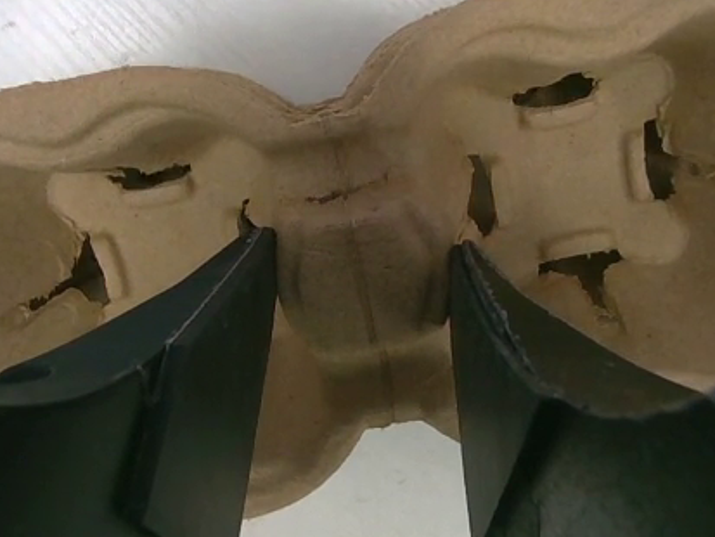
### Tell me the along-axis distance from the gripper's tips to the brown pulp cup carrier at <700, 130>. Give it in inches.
Approx. 1.3 inches

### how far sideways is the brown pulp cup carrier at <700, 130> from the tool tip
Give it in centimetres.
8.1 centimetres right

